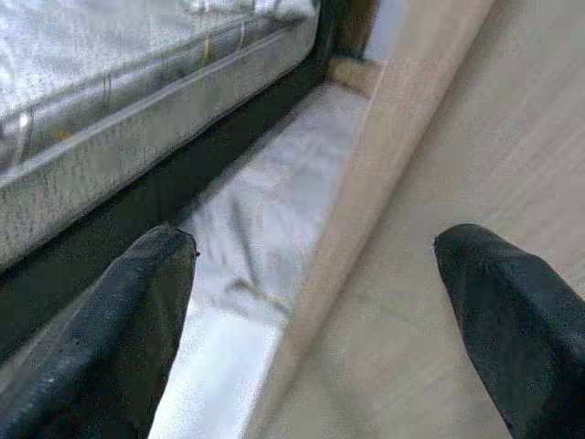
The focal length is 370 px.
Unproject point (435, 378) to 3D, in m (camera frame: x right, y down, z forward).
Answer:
(0.048, 0.054, 0.124)

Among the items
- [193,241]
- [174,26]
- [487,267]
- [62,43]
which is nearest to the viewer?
[487,267]

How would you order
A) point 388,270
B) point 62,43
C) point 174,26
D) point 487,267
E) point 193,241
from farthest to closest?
point 174,26 → point 62,43 → point 388,270 → point 193,241 → point 487,267

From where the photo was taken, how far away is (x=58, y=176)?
59.0 centimetres

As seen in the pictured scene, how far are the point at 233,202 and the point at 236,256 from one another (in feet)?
0.583

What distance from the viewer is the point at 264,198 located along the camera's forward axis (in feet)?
3.413

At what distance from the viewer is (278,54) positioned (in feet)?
3.502

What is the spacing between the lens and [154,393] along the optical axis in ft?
0.235

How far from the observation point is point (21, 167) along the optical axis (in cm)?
53.2

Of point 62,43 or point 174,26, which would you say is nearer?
point 62,43

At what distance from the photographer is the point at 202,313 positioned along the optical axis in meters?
0.791

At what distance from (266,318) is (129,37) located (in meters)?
0.644

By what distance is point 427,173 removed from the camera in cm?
9.5

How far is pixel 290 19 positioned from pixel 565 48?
1087mm

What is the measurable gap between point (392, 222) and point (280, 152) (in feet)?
3.614

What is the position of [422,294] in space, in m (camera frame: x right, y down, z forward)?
(0.036, 0.021, 0.103)

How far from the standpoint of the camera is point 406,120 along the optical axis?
83 millimetres

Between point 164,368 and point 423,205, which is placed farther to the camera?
point 423,205

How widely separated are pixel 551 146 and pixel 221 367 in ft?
2.409

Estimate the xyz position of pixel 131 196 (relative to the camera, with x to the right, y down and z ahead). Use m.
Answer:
(-0.334, -0.042, 0.767)

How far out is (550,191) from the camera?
0.094 m

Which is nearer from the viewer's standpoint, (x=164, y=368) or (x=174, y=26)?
(x=164, y=368)

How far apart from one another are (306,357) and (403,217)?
9.7 centimetres
